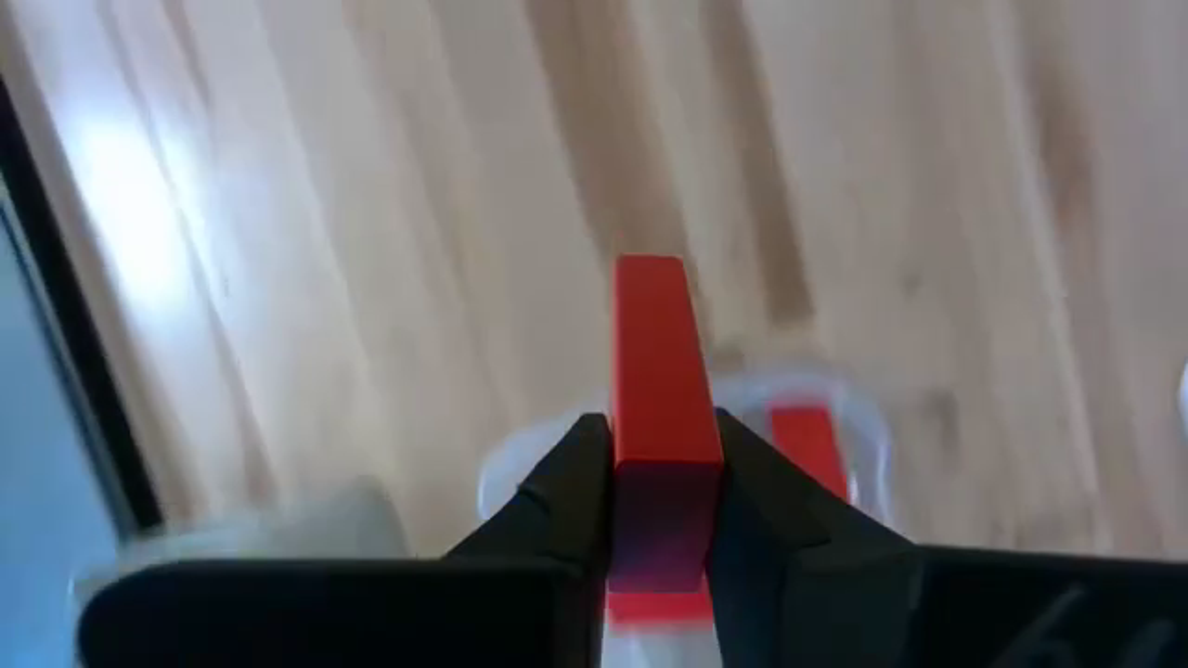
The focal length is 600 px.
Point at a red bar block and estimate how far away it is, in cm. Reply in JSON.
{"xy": [661, 405], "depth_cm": 8.9}
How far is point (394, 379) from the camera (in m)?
0.31
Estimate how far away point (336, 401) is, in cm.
32.0
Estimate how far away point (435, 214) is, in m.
0.29
